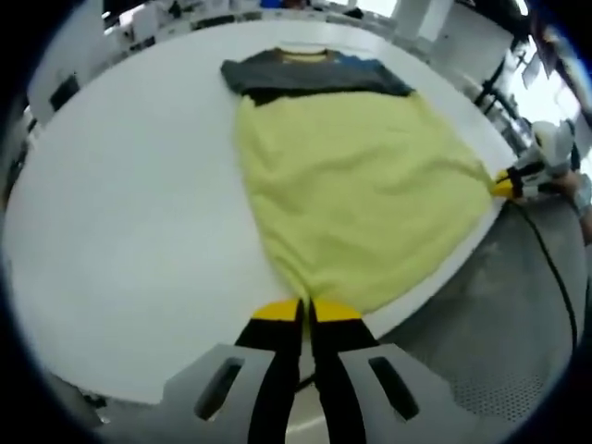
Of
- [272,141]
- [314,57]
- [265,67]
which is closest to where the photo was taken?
[272,141]

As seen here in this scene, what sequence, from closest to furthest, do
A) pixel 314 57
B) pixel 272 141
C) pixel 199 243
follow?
pixel 199 243 → pixel 272 141 → pixel 314 57

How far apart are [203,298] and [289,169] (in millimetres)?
119

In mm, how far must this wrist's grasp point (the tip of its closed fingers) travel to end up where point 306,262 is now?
21

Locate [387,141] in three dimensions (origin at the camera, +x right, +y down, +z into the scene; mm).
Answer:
(95, -87, 199)

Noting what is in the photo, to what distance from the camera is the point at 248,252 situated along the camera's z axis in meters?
0.132

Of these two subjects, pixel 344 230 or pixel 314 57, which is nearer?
pixel 344 230

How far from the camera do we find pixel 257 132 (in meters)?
0.173

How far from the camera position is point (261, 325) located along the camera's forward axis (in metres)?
0.083

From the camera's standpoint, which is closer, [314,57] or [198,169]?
[198,169]

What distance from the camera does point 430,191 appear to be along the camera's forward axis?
0.179m

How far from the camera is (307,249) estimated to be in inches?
5.31

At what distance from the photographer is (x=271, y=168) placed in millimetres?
157

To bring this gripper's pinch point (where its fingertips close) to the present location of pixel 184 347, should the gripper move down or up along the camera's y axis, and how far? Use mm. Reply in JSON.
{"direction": "down", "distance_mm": 39}

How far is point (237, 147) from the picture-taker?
17.1 cm

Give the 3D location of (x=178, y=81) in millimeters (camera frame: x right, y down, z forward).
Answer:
(-219, -237, 230)

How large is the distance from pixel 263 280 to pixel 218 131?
6.13 inches

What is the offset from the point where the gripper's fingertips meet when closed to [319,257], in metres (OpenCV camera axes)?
(0.013, -0.022, 0.010)

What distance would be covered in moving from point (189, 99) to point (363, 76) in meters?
0.291

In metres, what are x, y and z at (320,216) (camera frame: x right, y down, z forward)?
(0.012, 0.000, 0.147)

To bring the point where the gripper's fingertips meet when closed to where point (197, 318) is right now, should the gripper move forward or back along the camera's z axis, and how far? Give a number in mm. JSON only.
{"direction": "back", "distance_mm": 19}

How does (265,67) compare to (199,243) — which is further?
(265,67)

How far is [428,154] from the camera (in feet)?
0.671

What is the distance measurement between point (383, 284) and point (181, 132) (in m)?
0.248

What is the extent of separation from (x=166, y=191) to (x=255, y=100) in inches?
5.89

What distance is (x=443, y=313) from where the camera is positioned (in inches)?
5.32

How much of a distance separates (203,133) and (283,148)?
0.093 m
